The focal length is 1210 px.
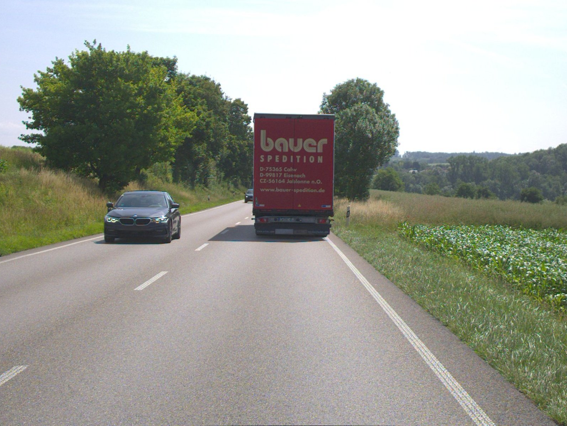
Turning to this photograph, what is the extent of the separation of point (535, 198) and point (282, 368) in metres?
54.7

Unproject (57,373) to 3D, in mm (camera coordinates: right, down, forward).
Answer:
(-1865, 1310, 10024)

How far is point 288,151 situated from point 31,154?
1128 inches

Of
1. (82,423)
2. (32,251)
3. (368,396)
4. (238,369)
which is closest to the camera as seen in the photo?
(82,423)

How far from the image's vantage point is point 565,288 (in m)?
22.2

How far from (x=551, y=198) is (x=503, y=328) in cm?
4992

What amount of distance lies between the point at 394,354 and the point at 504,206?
49433 mm

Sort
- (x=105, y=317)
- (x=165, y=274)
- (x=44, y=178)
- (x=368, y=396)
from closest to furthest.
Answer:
(x=368, y=396) → (x=105, y=317) → (x=165, y=274) → (x=44, y=178)

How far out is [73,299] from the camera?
16.5 metres

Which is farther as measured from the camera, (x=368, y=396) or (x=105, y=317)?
(x=105, y=317)

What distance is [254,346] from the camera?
38.7 feet

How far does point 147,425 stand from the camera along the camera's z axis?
7.86 m

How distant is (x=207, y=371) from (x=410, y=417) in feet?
8.00

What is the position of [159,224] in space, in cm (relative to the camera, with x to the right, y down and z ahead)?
(-353, 33, 3459)

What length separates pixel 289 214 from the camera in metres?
41.0

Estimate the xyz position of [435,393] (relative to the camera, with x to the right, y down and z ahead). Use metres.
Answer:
(1.15, 1.35, 9.16)

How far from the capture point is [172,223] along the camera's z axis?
3497 centimetres

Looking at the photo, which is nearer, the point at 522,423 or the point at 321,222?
the point at 522,423

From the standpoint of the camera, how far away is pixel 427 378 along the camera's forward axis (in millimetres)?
9882

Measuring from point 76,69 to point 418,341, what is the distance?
55.4 meters

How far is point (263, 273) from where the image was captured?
21614mm

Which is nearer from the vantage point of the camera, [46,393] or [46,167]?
[46,393]

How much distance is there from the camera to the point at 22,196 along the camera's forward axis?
144 ft
